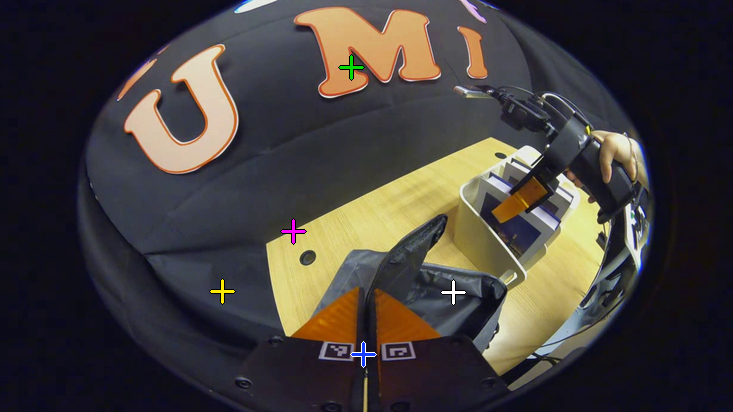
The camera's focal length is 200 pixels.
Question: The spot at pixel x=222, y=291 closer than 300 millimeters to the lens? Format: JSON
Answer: {"answer": false}

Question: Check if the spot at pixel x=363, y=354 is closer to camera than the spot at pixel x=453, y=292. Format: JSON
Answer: {"answer": true}

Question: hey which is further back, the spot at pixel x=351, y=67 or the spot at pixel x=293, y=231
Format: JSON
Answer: {"answer": "spot at pixel x=293, y=231"}

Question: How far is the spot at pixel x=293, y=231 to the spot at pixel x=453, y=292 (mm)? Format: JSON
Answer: {"answer_mm": 593}

